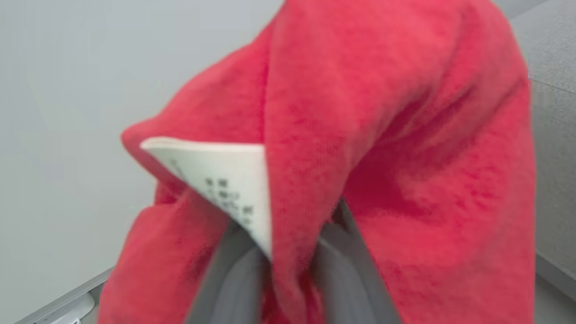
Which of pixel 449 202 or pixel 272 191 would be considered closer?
pixel 272 191

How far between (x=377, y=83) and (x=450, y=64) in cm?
2.3

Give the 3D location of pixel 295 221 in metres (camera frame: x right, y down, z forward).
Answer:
(0.002, 0.012, 0.076)

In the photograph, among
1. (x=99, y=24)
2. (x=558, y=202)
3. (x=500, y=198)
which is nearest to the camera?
(x=500, y=198)

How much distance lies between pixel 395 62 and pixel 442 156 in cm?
3.3

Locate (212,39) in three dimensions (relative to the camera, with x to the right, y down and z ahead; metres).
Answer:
(-0.115, -0.189, 0.584)

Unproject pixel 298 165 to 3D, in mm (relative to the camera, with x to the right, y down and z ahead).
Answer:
(2, 1, 75)

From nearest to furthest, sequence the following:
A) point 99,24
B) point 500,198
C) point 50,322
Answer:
1. point 500,198
2. point 99,24
3. point 50,322

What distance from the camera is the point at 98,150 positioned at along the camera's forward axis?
0.571m

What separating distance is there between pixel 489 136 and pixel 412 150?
23 millimetres

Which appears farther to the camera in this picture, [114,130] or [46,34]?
[114,130]

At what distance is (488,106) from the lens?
9.6cm

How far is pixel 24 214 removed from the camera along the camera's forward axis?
1.832 feet

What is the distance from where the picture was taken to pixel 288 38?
0.079 metres

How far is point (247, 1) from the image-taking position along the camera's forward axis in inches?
22.94

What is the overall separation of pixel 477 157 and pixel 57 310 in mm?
761

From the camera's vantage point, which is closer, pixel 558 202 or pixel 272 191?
pixel 272 191

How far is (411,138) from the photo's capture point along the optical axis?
95mm

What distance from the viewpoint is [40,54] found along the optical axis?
47.7 cm

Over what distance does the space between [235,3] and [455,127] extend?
548 mm

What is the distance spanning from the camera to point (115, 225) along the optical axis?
64.5cm

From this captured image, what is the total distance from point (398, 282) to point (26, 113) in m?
0.551

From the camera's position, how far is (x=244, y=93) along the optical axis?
8.4 cm
